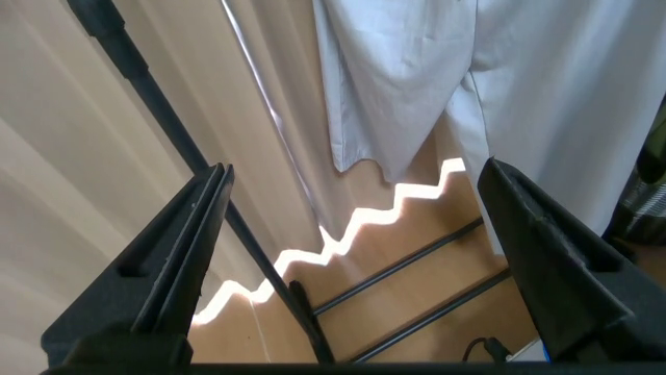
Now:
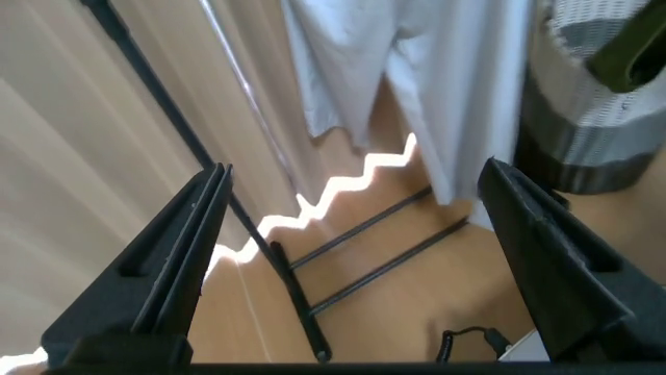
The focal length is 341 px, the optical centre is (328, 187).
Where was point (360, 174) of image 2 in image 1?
[390, 207]
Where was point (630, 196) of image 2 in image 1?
out of view
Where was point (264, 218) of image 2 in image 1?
[282, 252]
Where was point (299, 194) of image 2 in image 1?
[321, 227]
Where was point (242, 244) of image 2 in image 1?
[258, 283]
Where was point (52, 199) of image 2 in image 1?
[46, 240]
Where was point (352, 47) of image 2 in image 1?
[412, 81]
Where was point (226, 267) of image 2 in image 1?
[239, 306]
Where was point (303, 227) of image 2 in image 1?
[325, 263]
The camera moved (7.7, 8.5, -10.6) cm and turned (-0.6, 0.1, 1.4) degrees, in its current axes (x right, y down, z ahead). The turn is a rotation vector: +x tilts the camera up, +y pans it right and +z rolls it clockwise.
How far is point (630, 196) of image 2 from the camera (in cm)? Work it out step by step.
Match in image 1: out of view, so can't triangulate
Depth by eye ≈ 86.1 cm
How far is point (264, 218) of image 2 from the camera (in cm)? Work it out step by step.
Match in image 1: (282, 252)
Lens distortion: small
With the camera's turn undone = (282, 252) rotated by (0.6, -0.1, -1.4) degrees = (283, 249)
Disparity in y = 249 - 218 = 31 px
Pixels from centre = 249 - 187 = 62 px
Depth = (focal length × move down - pixels from centre × move ahead) / disparity = (341 × 8.5 - 62 × (-10.6)) / 31 = (2898.5 - (-657.2)) / 31 = 3555.7 / 31 = 114.7 cm
